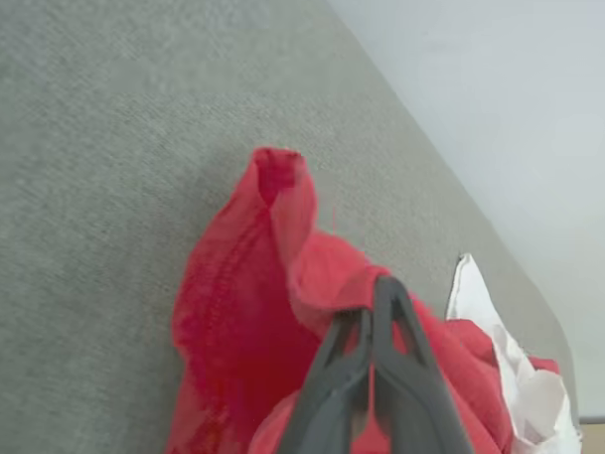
- How far into the scene is the surface at (459,149), counting from the camera, in cm? Round it. Don't use digits.
- sixty-two centimetres
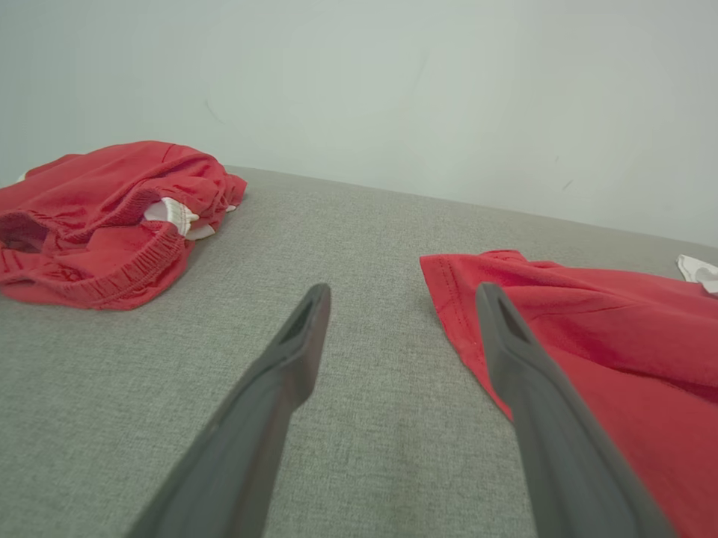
- How far into the scene is the surface at (25,66), counting from the camera, in cm? Round it. Don't use digits.
- sixty-two centimetres
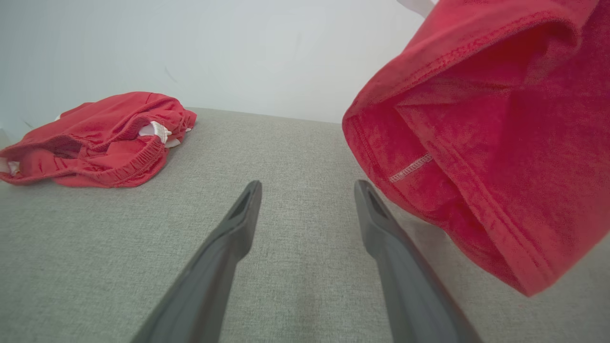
- How far into the scene is the surface at (291,253), counting from the camera, in cm? Round it. Don't use digits.
- twenty centimetres
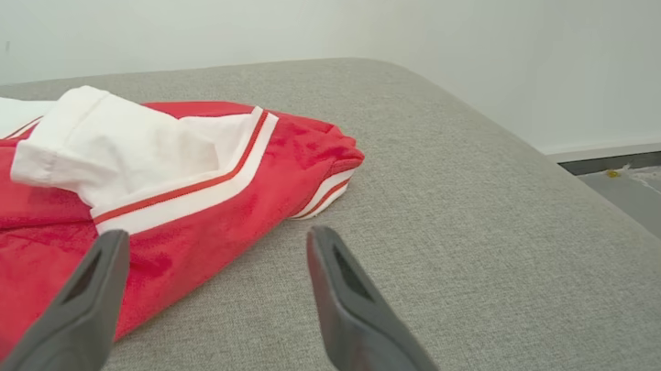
- How far into the scene is the surface at (472,126), counting from the camera, in cm? Round it. Don't use digits.
- forty-two centimetres
